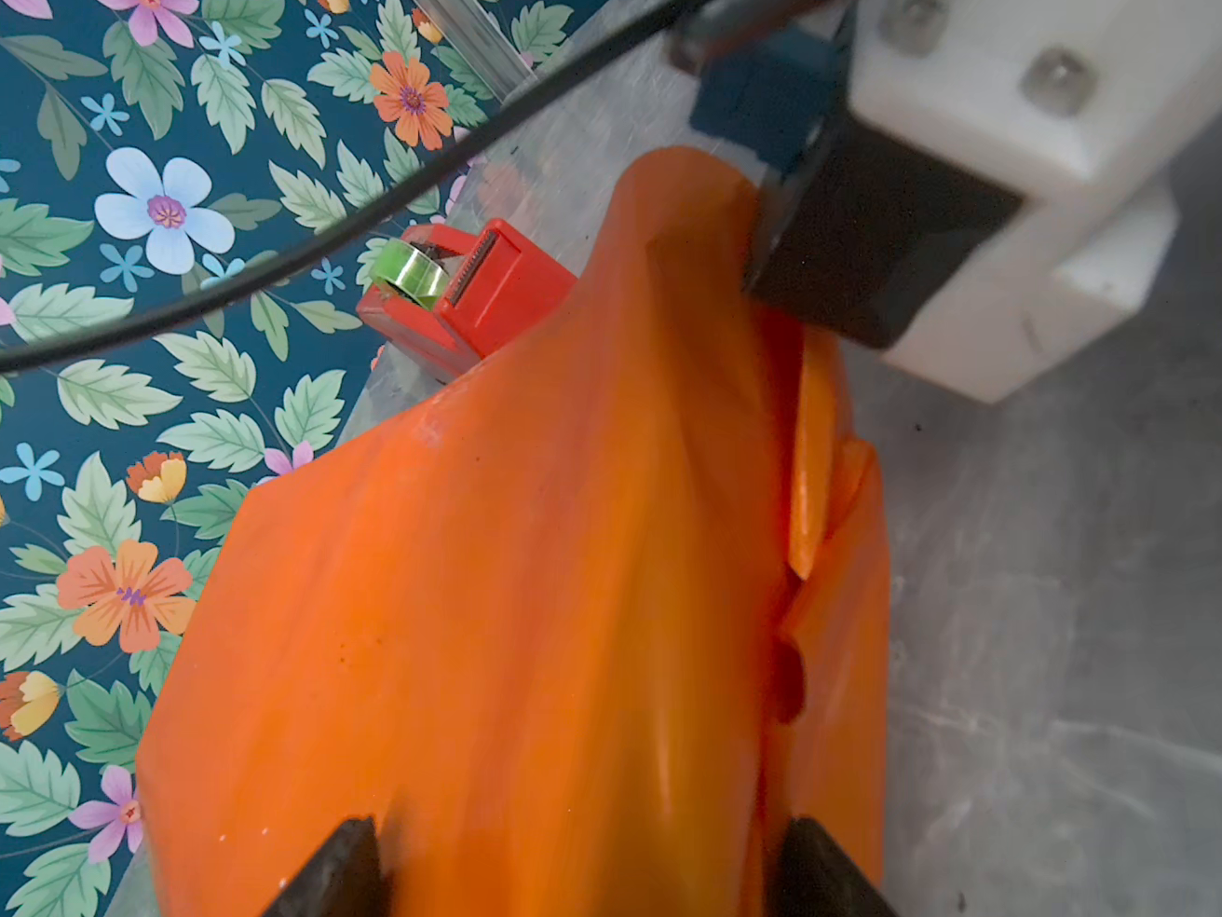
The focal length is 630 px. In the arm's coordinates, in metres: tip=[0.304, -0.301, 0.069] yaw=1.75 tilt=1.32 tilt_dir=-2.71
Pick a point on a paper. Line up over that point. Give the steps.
Paper: pixel (548, 612)
Spot straight below the gripper: (578, 864)
Offset right in the picture ~ 0.015 m (measured parallel to the ground, though from here the point appears left of the landing spot)
Offset up in the picture ~ 0.025 m
Picture right, in the arm's axes = (cos(yaw), sin(yaw)) = (cos(1.75), sin(1.75)) = (-0.178, 0.984)
Picture up, in the arm's axes = (-sin(yaw), cos(yaw)) = (-0.984, -0.178)
Move = offset right * picture right + offset up * picture up = 0.015 * (-0.178, 0.984) + 0.025 * (-0.984, -0.178) = (-0.027, 0.010) m
Goal = tip + move = (0.304, -0.301) + (-0.027, 0.010) = (0.277, -0.291) m
Distance to move = sqrt((-0.027)**2 + 0.010**2) = 0.029 m
Already lined up (within 0.02 m)? 0.029 >= 0.02, so no
